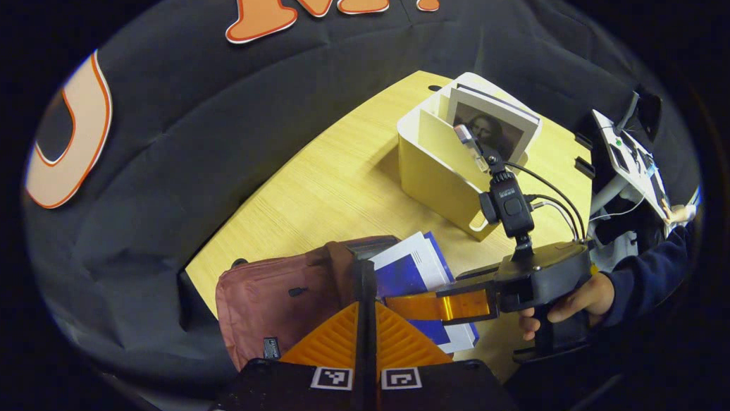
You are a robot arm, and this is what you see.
<question>Which is closer to where the photo was taken from, point (x=376, y=96) or the bag @ (x=287, y=299)?</question>
<answer>The bag @ (x=287, y=299).</answer>
<question>From the camera's point of view, is point (x=277, y=297) or point (x=411, y=226) farther away?</question>
<answer>Point (x=411, y=226).</answer>
<question>Point (x=475, y=226) is less than 0.34 m from camera, true? Reply YES or NO.</question>
<answer>NO.</answer>
<question>If I'm looking through this camera, how far away is point (x=273, y=110)?</question>
<answer>0.417 m.</answer>
<question>If I'm looking through this camera, how far away is point (x=371, y=64)?</question>
<answer>0.551 m.</answer>
<question>How far does point (x=263, y=153) lie from the point of view of this shot?</question>
<answer>0.495 m.</answer>
<question>Measure how far point (x=411, y=226) and the bag @ (x=287, y=299) are from each other.</question>
<answer>0.310 m.</answer>
